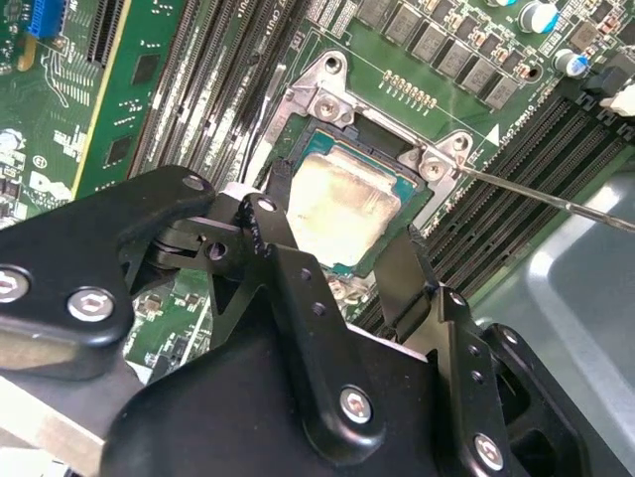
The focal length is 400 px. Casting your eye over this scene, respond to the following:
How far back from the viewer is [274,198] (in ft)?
0.409

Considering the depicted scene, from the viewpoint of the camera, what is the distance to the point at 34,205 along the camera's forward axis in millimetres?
165

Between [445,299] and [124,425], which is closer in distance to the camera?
[124,425]

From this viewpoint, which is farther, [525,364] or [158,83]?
[158,83]

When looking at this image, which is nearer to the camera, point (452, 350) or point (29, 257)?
point (29, 257)

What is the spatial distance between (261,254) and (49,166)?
0.116 metres

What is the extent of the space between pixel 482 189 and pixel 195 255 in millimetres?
116

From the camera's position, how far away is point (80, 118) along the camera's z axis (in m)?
0.144

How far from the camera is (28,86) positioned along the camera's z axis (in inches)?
5.43

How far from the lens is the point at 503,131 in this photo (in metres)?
0.146

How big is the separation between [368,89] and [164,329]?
6.12 inches

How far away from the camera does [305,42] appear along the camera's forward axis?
5.10 inches

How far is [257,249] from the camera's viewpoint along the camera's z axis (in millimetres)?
97

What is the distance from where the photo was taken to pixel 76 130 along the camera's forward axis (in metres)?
0.147

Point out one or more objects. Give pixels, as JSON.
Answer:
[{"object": "thin wire locking lever", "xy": [536, 193]}]

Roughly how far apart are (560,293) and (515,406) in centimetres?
8.4

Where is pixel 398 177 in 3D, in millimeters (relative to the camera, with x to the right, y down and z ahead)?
(32, -23, 152)

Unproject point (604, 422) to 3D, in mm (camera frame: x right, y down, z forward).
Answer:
(93, 60, 125)
